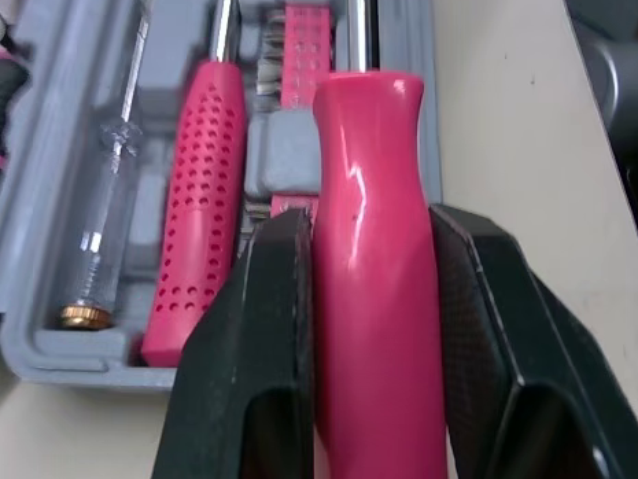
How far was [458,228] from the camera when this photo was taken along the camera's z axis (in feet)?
0.25

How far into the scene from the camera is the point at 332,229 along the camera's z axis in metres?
0.08

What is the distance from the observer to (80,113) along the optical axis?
0.17m

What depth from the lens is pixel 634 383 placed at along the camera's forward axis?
156mm

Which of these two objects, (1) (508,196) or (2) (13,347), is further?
(1) (508,196)

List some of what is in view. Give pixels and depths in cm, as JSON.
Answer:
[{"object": "pink bit holder", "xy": [303, 43], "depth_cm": 18.6}, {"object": "screwdriver", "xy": [371, 284], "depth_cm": 7.9}]

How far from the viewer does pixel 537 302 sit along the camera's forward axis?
6.3 centimetres

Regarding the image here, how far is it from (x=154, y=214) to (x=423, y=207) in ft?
0.34

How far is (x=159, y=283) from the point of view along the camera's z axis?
0.15 m

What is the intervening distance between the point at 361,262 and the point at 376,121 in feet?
0.08

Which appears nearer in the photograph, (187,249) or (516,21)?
(187,249)

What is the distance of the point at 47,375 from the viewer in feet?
0.44

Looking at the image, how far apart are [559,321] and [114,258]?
0.13 meters

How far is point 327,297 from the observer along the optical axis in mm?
81

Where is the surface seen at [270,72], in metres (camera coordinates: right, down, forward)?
(-0.017, -0.058, 0.190)

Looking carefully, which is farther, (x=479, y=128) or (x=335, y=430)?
(x=479, y=128)

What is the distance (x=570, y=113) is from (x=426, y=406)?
0.17 meters

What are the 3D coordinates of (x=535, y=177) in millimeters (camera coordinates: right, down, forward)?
(78, -22, 190)
